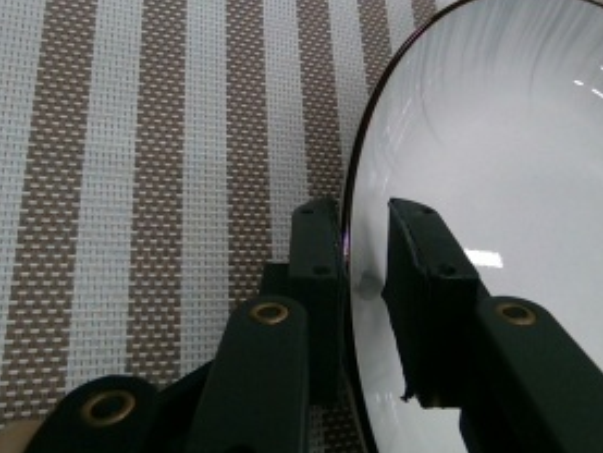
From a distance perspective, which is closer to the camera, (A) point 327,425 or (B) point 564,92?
(A) point 327,425

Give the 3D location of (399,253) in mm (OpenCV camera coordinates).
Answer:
(18, 5, 88)

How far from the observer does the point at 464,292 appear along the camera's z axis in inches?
2.81

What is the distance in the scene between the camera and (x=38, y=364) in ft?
0.33

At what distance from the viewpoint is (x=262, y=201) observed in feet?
0.42

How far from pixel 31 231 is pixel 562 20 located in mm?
161

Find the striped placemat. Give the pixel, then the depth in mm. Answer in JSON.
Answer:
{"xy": [120, 149], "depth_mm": 117}

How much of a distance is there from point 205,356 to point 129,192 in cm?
4.3

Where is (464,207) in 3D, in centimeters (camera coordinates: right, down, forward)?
(4.6, -0.5, 13.1)

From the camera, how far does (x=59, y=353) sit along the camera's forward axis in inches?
4.00

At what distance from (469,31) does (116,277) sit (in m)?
0.11

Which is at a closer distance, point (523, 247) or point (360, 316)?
point (360, 316)

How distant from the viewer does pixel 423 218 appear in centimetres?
9.0

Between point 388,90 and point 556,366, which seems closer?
point 556,366

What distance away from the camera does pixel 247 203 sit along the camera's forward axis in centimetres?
12.5

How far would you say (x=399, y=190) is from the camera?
0.12 m

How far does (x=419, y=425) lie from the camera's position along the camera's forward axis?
9.8 centimetres
